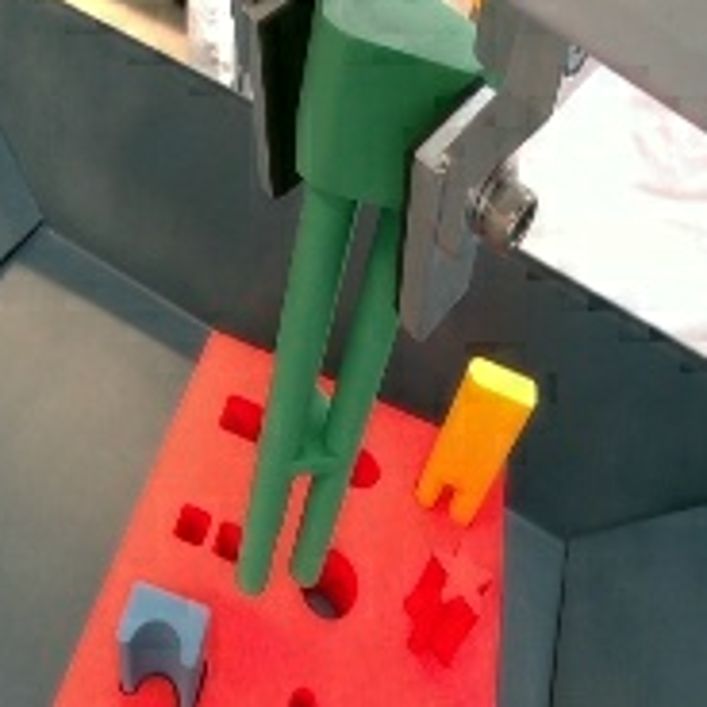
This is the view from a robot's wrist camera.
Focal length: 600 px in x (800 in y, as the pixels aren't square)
Estimate the distance from the camera to the surface at x=497, y=489. [millimetres] Leave out the unit.

435

Estimate the distance from the camera to the surface at x=17, y=601. [millimetres] Leave out the unit.

366

Estimate the distance from the camera to the surface at x=355, y=555. [millimetres] Leave out the unit.

381

Estimate the distance from the camera to the surface at x=117, y=9. [millimetres] Leave out the unit.

1992

Estimate the distance from the camera to the surface at x=167, y=609. [millimetres] Leave out the unit.

286

Estimate the distance from the camera to the surface at x=290, y=205. [millimetres] Leave out the unit.

451

